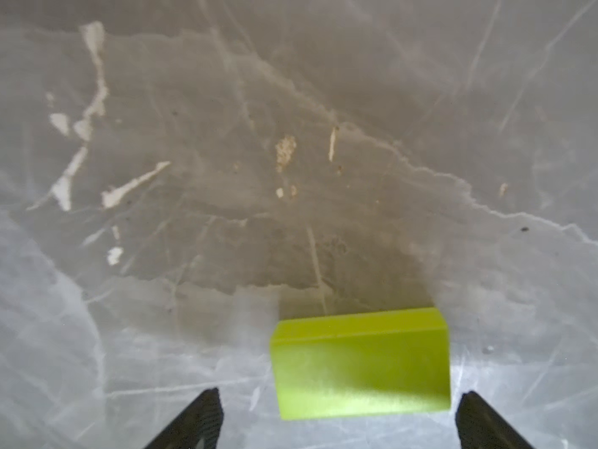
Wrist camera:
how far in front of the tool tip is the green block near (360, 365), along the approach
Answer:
0.7 cm
